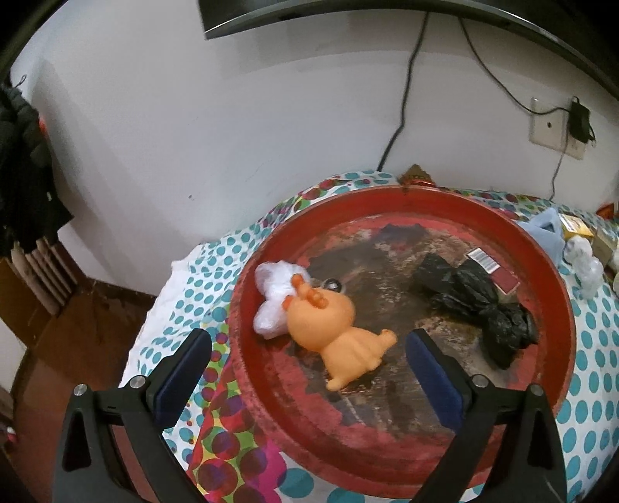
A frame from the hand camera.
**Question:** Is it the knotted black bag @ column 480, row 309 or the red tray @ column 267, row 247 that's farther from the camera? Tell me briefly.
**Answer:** That's the red tray.

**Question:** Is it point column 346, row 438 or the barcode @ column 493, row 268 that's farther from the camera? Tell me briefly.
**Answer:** That's the barcode @ column 493, row 268.

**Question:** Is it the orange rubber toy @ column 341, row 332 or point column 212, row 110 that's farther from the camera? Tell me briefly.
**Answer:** That's point column 212, row 110.

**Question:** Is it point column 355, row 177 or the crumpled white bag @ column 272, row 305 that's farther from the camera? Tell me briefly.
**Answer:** That's point column 355, row 177.

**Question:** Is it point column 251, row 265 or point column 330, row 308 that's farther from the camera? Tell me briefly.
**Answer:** That's point column 251, row 265.

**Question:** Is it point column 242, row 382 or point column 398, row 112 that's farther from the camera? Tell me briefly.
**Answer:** That's point column 398, row 112.

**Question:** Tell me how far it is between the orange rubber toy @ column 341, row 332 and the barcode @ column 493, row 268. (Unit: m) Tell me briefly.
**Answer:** Somewhere around 0.162 m.

